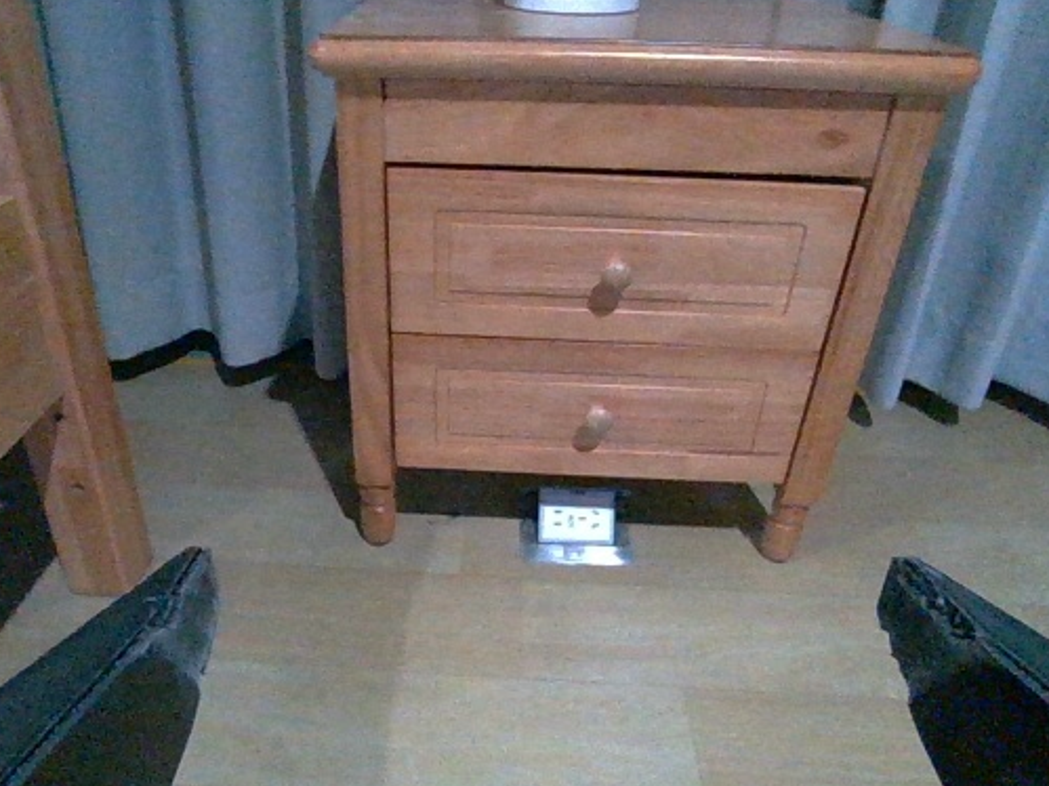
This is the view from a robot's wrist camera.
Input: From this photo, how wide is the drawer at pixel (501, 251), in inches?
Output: 5.3 in.
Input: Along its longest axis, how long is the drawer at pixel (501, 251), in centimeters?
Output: 35.5 cm.
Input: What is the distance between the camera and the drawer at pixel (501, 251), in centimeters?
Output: 66.2 cm.
